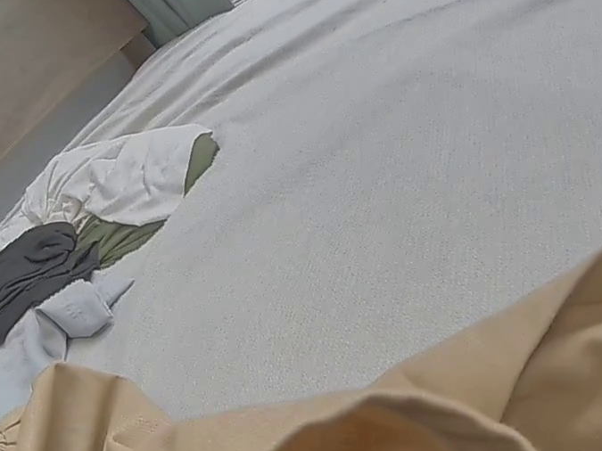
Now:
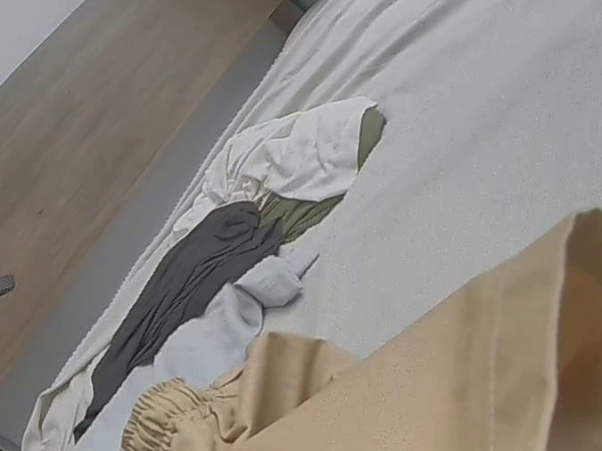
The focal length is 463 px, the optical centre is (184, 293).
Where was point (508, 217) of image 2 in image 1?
[341, 244]
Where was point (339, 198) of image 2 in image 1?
[161, 223]
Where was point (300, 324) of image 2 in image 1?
[103, 358]
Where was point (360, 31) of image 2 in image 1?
[207, 67]
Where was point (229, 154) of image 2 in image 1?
[53, 172]
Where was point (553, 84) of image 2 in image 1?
[396, 115]
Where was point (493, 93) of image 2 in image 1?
[332, 123]
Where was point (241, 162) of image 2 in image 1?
[63, 181]
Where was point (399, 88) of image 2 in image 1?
[237, 118]
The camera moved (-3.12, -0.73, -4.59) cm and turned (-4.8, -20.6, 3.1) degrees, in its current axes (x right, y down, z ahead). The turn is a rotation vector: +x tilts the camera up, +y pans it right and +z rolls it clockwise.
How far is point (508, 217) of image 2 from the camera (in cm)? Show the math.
Same point in image 1: (341, 244)
Lens distortion: too large to triangulate
Estimated depth: about 24.7 cm
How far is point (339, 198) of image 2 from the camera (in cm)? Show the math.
Same point in image 1: (161, 223)
Lens distortion: too large to triangulate
Estimated depth: about 45.8 cm
